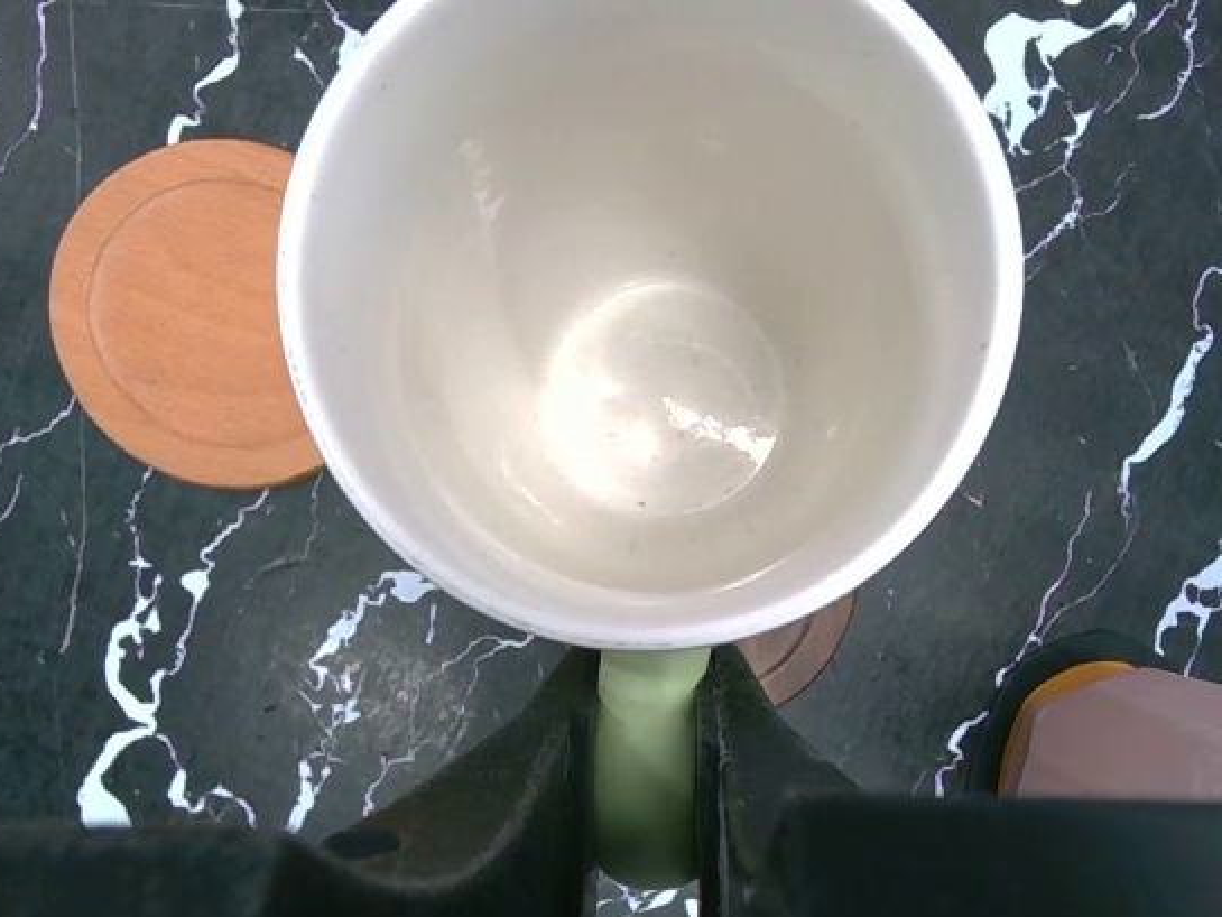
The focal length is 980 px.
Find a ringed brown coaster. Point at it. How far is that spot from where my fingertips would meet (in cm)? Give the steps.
Where the fingertips would meet: pixel (652, 663), depth ≈ 14.9 cm
Ringed brown coaster: pixel (164, 301), depth ≈ 25.0 cm
Ahead = object depth - fingertip depth = 25.0 - 14.9 = 10.1 cm
Right of the fingertips ≈ -13.2 cm
Down from the fingertips ≈ -8.1 cm
Straight-line distance = sqrt(ahead^2 + right^2 + down^2) = sqrt(10.1^2 + (-13.2)^2 + (-8.1)^2) = 18.5 cm
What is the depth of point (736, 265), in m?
0.142
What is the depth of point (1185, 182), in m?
0.295
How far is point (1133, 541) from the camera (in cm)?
30.2
